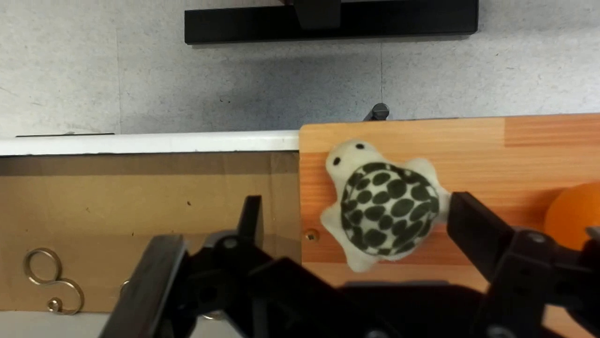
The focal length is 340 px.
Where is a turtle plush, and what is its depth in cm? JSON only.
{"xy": [388, 209], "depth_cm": 16.4}
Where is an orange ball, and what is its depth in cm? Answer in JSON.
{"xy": [573, 210], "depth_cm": 15.3}
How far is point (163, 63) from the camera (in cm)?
82.2
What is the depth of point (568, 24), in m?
0.689
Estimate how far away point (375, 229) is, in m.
0.167
